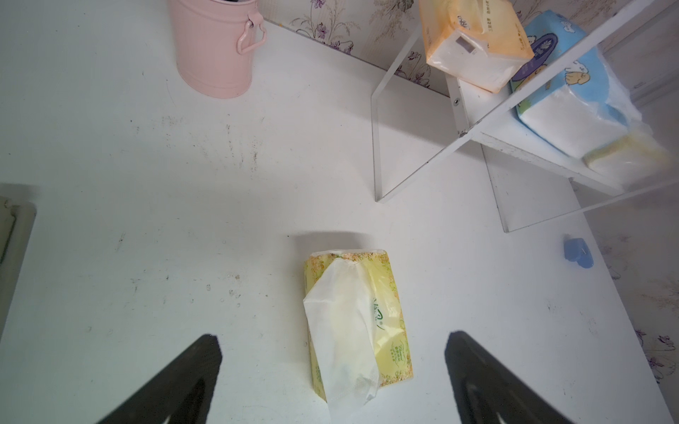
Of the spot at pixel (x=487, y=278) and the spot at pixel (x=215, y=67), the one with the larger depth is the spot at pixel (x=487, y=278).
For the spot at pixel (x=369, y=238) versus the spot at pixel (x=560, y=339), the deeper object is the spot at pixel (x=560, y=339).
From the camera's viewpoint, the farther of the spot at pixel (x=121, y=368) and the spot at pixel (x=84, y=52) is the spot at pixel (x=84, y=52).
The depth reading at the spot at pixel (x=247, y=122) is 32.1 centimetres.
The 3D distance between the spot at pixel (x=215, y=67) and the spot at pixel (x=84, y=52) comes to 14.6 centimetres.
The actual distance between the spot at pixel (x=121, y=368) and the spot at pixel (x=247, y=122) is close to 27.0 centimetres.
